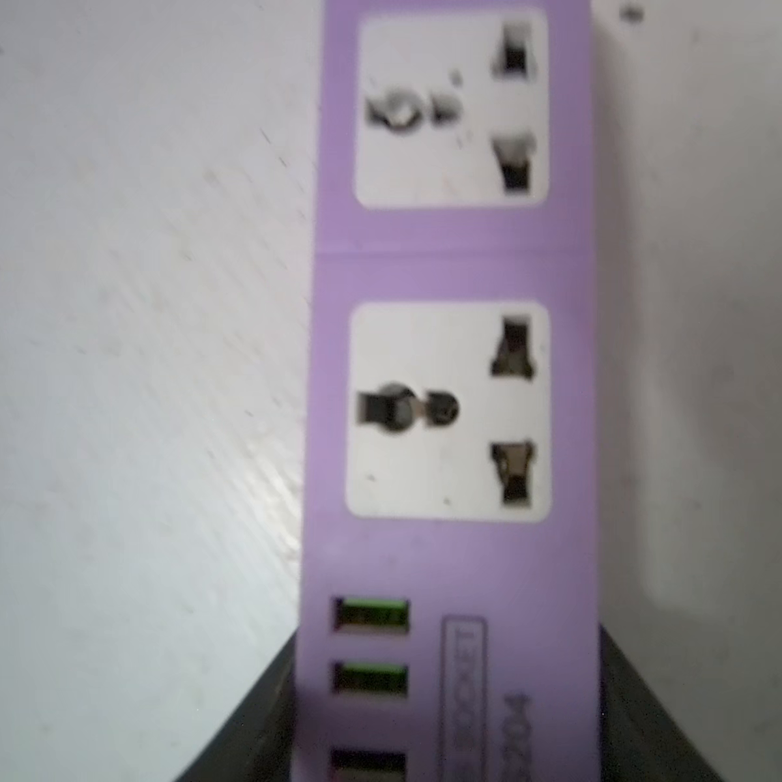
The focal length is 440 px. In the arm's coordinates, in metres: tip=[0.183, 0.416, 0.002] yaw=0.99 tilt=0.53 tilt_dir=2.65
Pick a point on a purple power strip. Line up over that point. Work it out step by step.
Purple power strip: pixel (493, 712)
Spot straight below the gripper: (445, 634)
Gap right in the picture ≈ 0.009 m
Gap up in the picture ≈ 0.006 m (measured parallel to the ground, though from here the point appears below the landing spot)
Picture right, in the arm's axes = (cos(yaw), sin(yaw)) = (cos(0.99), sin(0.99)) = (0.549, 0.836)
Picture up, in the arm's axes = (-sin(yaw), cos(yaw)) = (-0.836, 0.549)
Move = gap right · picture right + gap up · picture up = 0.009 · (0.549, 0.836) + 0.006 · (-0.836, 0.549) = (0.000, 0.011) m
New position = tip + move = (0.183, 0.416) + (0.000, 0.011) = (0.183, 0.427) m
Distance to move = √(0.000² + 0.011²) = 0.011 m
Lined up before the move (within 0.02 m)? 0.011 < 0.02, so yes
